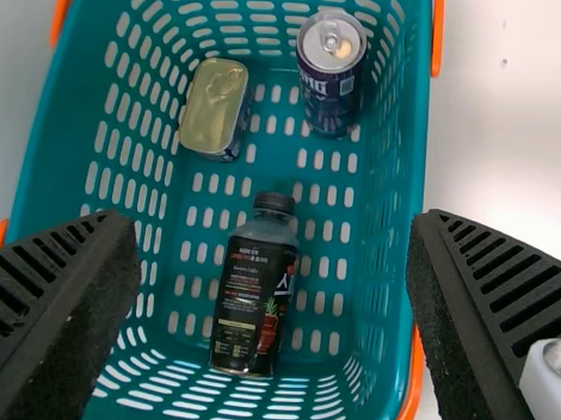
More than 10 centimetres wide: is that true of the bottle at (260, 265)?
No

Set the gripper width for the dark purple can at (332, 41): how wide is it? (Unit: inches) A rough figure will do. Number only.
2

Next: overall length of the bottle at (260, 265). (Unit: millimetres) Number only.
162

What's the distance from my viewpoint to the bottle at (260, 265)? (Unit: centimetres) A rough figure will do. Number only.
41

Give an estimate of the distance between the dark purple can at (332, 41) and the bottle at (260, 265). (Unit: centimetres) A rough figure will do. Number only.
20

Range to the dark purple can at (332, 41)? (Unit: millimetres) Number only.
367

